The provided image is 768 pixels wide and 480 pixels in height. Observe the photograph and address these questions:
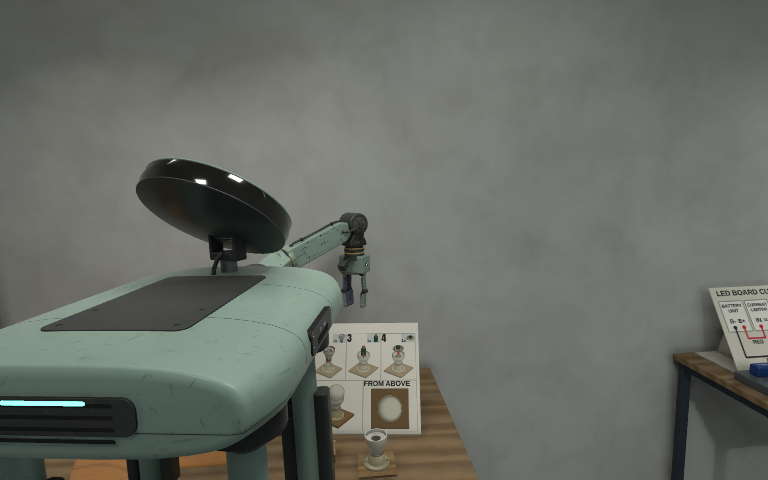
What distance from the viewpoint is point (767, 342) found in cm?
152.5

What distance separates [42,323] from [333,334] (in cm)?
84.7

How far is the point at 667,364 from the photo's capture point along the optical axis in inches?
66.44

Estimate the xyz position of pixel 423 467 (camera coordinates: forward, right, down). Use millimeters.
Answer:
(1047, 95, 545)

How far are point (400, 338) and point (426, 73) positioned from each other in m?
0.875

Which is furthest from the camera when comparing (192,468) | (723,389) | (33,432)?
(723,389)

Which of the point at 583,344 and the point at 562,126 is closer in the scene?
the point at 562,126

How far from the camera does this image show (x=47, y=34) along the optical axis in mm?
1361

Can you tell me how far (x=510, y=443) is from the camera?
1.678 meters

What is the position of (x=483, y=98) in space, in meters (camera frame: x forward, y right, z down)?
(1.496, 0.341, -0.485)

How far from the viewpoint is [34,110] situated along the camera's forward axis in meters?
1.387

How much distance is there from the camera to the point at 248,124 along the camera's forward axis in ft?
4.741

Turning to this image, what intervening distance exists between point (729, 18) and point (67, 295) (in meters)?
2.471

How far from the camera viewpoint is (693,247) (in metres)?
1.632

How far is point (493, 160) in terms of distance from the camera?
60.13 inches

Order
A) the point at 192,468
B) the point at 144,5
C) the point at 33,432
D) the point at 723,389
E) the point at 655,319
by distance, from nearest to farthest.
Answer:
the point at 33,432 < the point at 192,468 < the point at 144,5 < the point at 723,389 < the point at 655,319

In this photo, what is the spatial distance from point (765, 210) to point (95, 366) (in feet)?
6.921

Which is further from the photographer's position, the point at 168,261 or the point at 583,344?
the point at 583,344

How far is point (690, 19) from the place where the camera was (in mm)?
1518

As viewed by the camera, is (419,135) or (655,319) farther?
(655,319)

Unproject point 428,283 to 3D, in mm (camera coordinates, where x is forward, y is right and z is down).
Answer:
(1567, 160, 156)

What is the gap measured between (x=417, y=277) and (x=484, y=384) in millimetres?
488

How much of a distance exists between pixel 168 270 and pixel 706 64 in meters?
2.010
